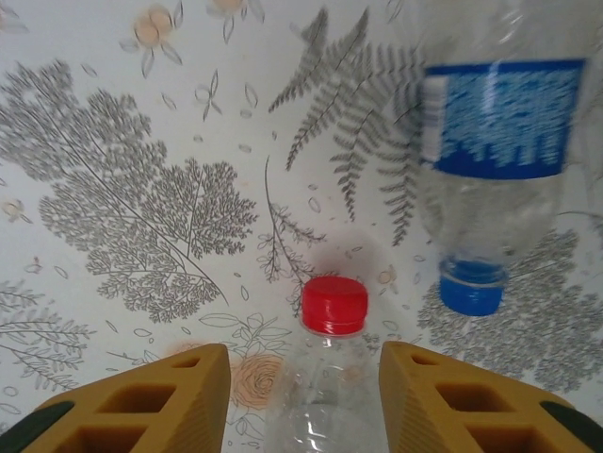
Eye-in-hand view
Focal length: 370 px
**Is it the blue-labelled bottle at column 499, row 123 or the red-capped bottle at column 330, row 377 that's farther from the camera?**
the red-capped bottle

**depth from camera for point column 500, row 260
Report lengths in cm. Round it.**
approx. 16 cm

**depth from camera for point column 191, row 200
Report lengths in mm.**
approx. 177 mm

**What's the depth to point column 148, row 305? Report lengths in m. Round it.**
approx. 0.19 m

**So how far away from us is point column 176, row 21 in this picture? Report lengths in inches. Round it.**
approx. 6 in

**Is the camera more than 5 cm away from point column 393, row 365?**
yes

